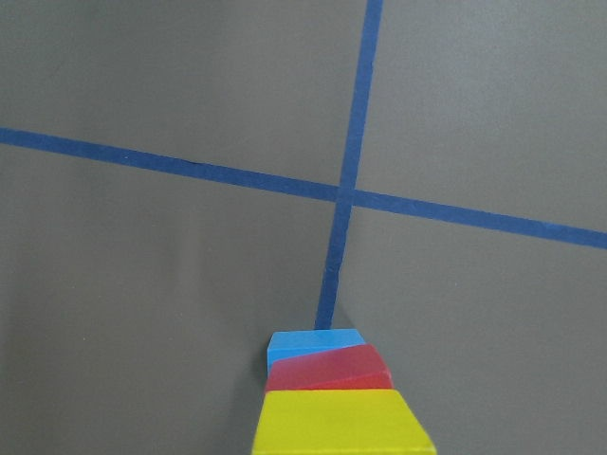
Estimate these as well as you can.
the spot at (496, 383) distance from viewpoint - 26.4 cm
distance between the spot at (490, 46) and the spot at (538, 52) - 3.0 cm
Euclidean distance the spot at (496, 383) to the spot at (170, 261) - 21.0 cm
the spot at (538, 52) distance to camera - 27.2 cm
